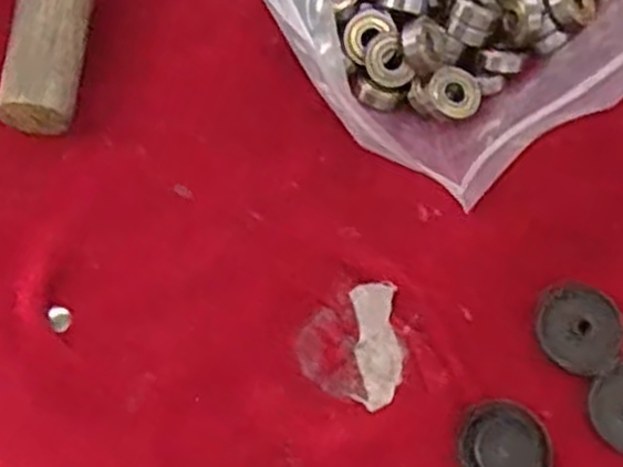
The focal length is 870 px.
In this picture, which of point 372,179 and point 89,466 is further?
point 372,179

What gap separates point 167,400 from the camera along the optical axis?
319 millimetres

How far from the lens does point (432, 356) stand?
1.070 ft

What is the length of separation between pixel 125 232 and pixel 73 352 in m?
0.05

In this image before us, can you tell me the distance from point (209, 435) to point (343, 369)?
0.06 meters

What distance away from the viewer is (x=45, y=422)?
1.019 ft

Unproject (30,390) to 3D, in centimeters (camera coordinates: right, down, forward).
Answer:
(-10.2, 5.7, 31.3)

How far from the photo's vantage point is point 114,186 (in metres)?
0.34

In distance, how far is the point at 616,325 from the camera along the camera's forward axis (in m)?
0.33

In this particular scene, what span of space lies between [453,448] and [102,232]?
0.510ft

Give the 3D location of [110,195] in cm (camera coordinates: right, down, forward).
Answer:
(-8.0, -1.5, 34.2)

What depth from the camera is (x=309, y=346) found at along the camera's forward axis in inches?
12.85

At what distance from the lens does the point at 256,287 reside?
0.34m

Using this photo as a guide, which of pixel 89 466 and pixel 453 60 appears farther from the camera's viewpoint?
pixel 453 60

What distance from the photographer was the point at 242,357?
326 mm

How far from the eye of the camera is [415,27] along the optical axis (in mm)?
336

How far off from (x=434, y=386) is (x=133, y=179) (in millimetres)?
142

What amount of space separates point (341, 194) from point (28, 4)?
0.464 ft

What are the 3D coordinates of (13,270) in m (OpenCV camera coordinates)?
(-0.112, 0.014, 0.325)

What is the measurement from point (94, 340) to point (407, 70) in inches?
6.32

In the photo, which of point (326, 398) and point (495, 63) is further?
point (495, 63)
